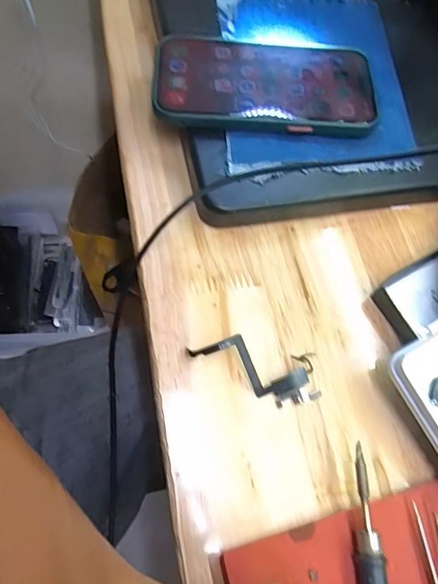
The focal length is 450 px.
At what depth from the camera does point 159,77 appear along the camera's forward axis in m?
0.295

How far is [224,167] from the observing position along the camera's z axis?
0.933 ft

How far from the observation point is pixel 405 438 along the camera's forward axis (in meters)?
0.252

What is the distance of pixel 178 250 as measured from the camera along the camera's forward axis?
0.925 ft

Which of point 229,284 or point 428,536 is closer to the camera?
point 428,536

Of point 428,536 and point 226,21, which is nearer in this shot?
point 428,536

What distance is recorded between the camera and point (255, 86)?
297 millimetres

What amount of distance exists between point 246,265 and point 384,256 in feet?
0.304

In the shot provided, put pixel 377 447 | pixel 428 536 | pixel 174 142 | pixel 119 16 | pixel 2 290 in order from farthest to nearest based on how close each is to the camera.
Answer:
1. pixel 2 290
2. pixel 119 16
3. pixel 174 142
4. pixel 377 447
5. pixel 428 536

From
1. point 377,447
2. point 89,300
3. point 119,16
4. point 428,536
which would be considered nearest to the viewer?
point 428,536

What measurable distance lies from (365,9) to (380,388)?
0.285m

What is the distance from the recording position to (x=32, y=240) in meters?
0.975

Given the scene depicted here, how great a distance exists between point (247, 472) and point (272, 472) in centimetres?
1.3

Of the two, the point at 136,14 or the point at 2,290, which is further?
the point at 2,290

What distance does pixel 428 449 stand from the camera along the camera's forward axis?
248mm

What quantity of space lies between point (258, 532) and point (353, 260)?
170mm

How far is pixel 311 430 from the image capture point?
247 millimetres

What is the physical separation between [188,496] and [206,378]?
61 millimetres

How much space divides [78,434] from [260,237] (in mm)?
251

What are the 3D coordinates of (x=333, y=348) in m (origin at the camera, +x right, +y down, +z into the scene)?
(0.068, 0.033, 0.267)

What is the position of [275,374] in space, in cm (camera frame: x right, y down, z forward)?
(3.2, 4.6, 25.4)

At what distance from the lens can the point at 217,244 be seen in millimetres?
288

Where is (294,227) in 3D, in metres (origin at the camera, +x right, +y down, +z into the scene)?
(0.050, -0.042, 0.298)
